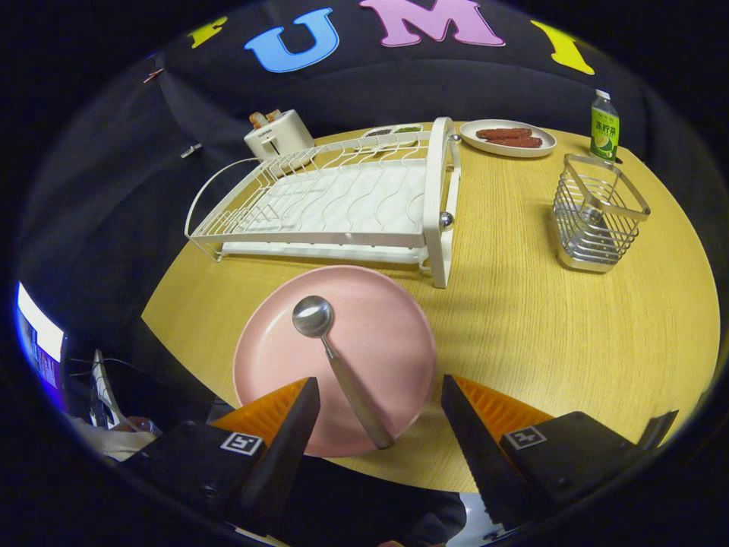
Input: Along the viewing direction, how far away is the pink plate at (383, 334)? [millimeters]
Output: 205
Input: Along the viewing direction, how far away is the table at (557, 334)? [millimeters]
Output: 156
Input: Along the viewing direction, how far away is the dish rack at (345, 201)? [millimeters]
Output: 365
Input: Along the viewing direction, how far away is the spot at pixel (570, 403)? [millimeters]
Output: 114
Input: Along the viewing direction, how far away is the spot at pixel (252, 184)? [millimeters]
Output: 612
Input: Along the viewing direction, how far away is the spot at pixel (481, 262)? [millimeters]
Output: 230
